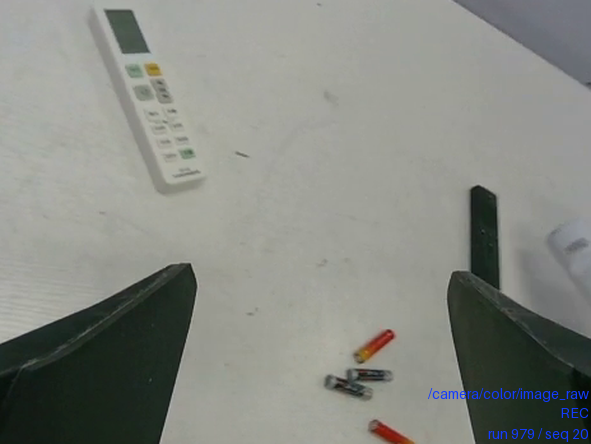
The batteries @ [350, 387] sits 391 millimeters from the camera.
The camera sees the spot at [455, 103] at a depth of 611 millimeters.
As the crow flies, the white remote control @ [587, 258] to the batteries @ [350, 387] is 288 millimeters.
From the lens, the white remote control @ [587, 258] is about 487 millimeters away.
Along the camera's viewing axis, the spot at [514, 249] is 577 millimeters out.
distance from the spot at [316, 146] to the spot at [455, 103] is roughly 244 millimeters
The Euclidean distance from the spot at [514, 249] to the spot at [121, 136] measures 447 millimeters.
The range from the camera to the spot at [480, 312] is 115 millimeters.
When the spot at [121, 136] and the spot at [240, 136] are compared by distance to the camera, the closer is the spot at [121, 136].
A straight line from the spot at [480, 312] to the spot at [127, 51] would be 339 millimeters long.
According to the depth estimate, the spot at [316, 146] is 466 millimeters from the camera.
